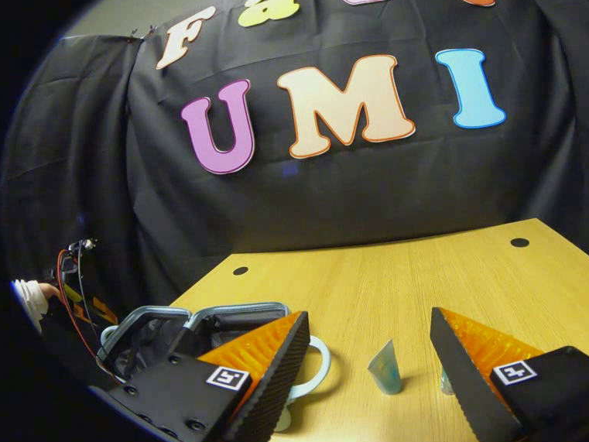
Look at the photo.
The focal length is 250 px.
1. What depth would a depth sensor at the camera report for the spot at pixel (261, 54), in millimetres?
660 millimeters
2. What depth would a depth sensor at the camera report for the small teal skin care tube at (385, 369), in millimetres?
229 millimeters
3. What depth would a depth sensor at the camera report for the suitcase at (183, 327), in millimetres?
430 millimeters
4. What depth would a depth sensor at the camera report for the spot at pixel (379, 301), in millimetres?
487 millimeters
